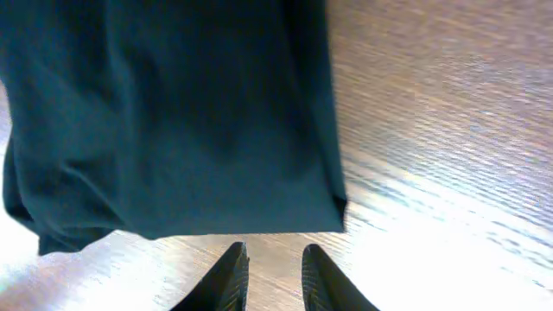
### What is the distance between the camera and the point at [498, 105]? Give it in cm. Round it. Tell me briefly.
The z-distance from the camera to the point at [498, 105] is 12 cm.

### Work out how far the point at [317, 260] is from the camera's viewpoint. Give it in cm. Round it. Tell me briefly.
The z-distance from the camera to the point at [317, 260] is 8 cm.

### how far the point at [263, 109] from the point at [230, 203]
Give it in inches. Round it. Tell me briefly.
The distance of the point at [263, 109] from the point at [230, 203] is about 2 in.

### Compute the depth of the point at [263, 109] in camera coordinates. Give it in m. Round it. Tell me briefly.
In camera coordinates, the point at [263, 109] has a depth of 0.13 m.

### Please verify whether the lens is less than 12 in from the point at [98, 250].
Yes.

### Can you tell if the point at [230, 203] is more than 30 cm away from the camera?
No.

